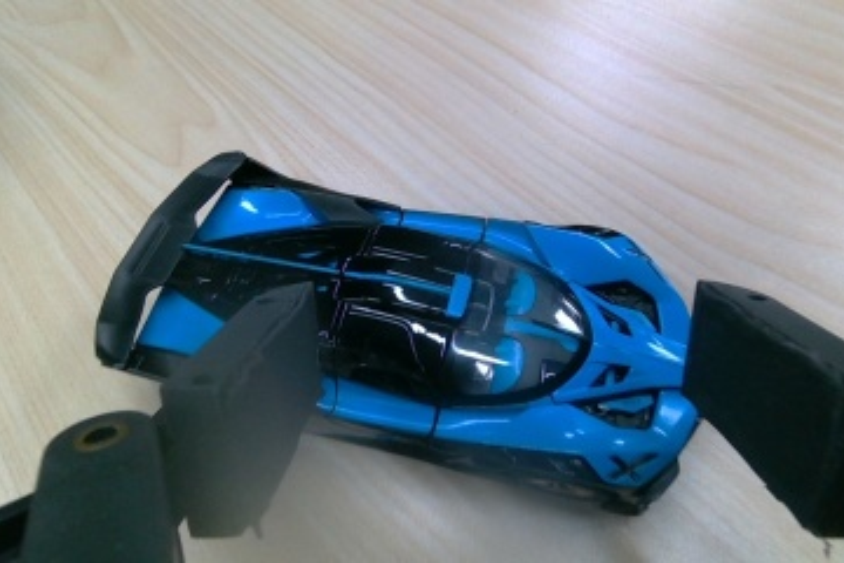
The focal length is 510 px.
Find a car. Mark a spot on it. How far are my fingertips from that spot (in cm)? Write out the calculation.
Where the fingertips would meet: pixel (496, 310), depth ≈ 11.2 cm
Car: pixel (502, 324), depth ≈ 12.5 cm
Ahead = object depth − fingertip depth = 12.5 − 11.2 = 1.3 cm
Right of the fingertips ≈ 0.2 cm
Down from the fingertips ≈ 0.4 cm
Total distance = √(ahead² + right² + down²) = √(1.3² + 0.2² + 0.4²) = 1.4 cm
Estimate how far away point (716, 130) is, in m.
0.19
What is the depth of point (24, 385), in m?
0.15
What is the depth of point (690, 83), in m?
0.20
